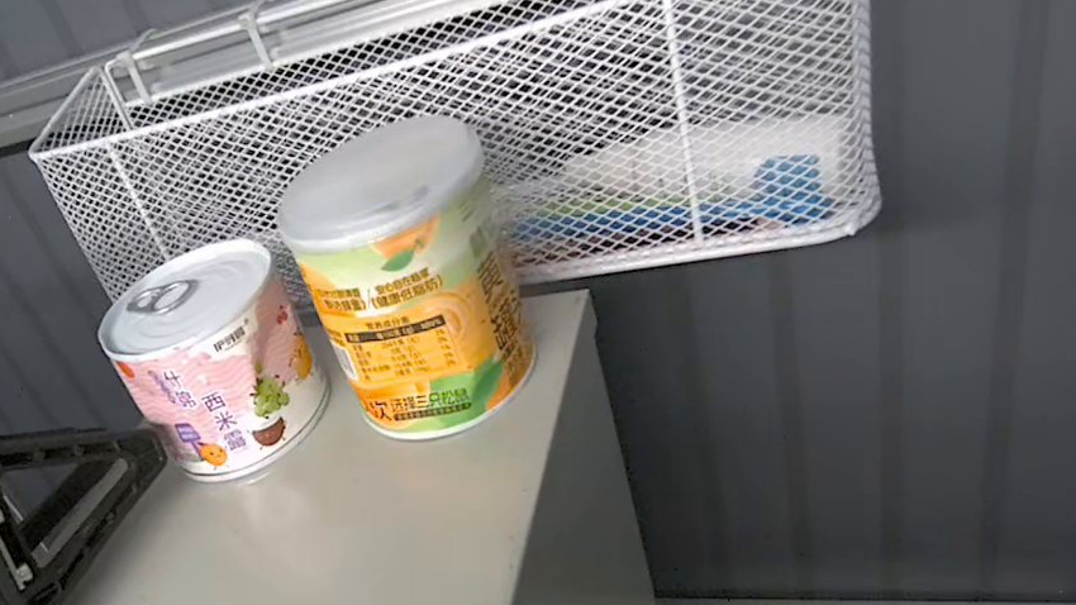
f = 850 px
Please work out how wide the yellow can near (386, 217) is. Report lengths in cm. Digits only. 6.9
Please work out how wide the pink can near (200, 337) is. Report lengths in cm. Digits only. 6.9
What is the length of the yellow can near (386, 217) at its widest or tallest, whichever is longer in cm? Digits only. 10.6
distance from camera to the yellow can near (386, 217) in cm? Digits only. 27.5
